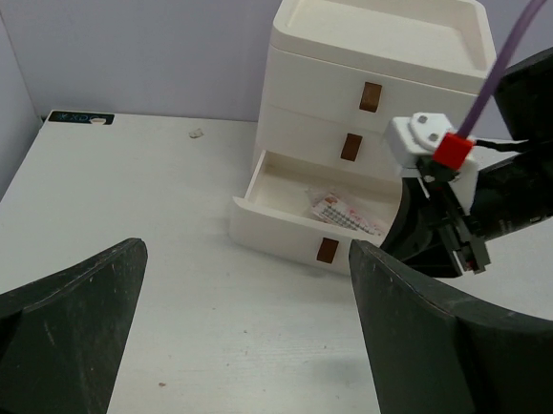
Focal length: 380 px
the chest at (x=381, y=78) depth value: 44.5 cm.
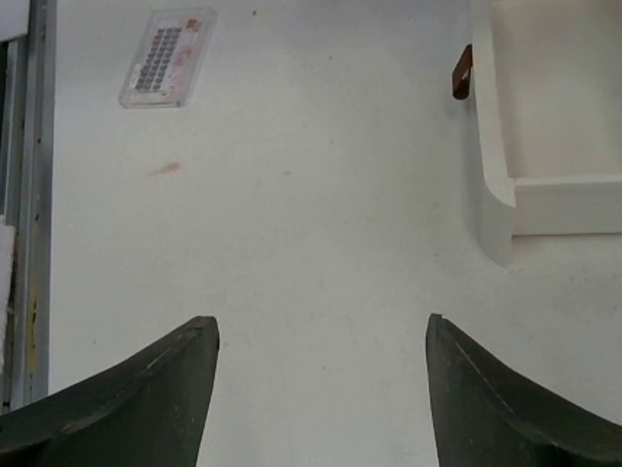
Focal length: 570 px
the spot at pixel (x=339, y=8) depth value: 54.4 cm.
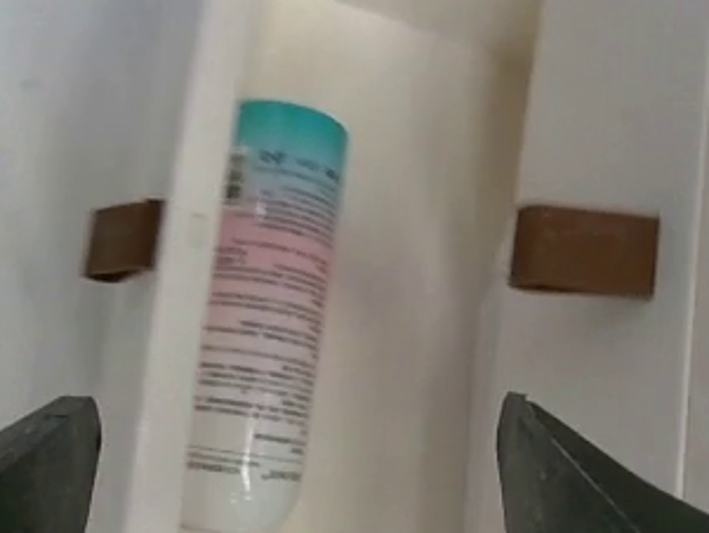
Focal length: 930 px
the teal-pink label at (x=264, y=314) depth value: 26.5 cm.
